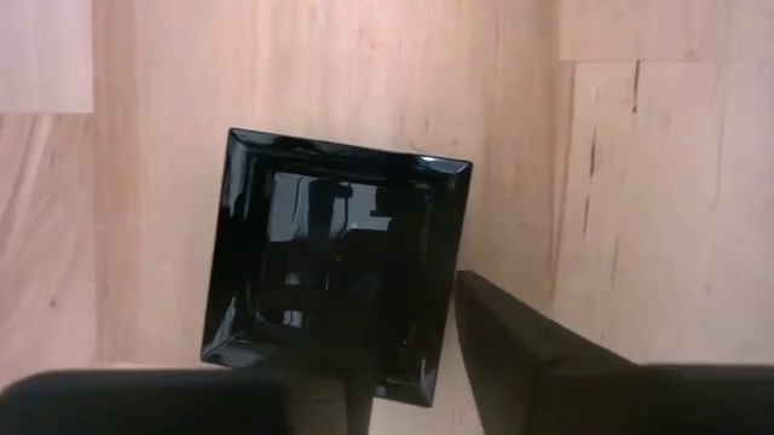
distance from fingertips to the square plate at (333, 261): 2.5 cm
